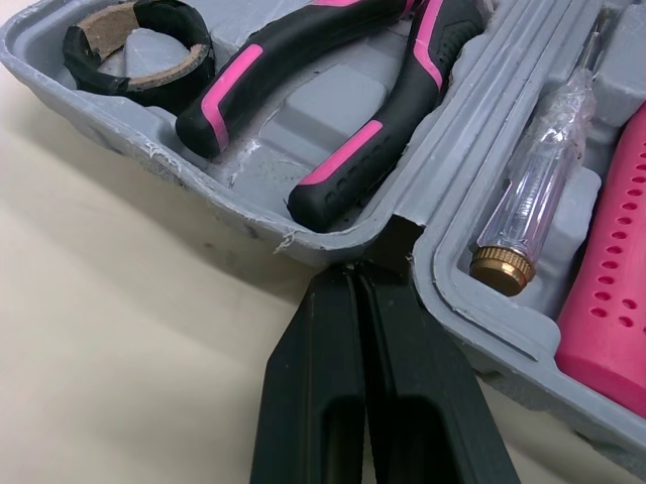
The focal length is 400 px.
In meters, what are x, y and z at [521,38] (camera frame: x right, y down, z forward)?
(0.060, -0.062, 0.119)

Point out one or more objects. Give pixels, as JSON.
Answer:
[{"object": "clear tester pen", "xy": [534, 192]}]

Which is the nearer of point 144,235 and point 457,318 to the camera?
point 457,318

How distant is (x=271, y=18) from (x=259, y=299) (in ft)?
0.298

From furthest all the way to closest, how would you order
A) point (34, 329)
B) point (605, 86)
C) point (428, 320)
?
1. point (605, 86)
2. point (34, 329)
3. point (428, 320)

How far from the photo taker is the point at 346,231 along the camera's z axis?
8.5 cm

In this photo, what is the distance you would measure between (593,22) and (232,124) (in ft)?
0.395

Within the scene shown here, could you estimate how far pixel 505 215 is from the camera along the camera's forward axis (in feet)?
0.304

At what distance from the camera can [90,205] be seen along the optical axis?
10.9cm

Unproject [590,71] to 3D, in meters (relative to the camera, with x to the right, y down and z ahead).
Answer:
(0.080, -0.052, 0.118)

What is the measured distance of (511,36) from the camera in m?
0.119

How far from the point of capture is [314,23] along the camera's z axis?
119 millimetres

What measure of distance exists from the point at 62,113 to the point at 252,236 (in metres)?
0.067

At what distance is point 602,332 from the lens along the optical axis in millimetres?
77

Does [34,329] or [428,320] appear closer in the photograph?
[428,320]

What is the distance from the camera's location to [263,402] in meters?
0.061

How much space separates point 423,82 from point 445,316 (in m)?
0.069

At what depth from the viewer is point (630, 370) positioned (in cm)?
7.3
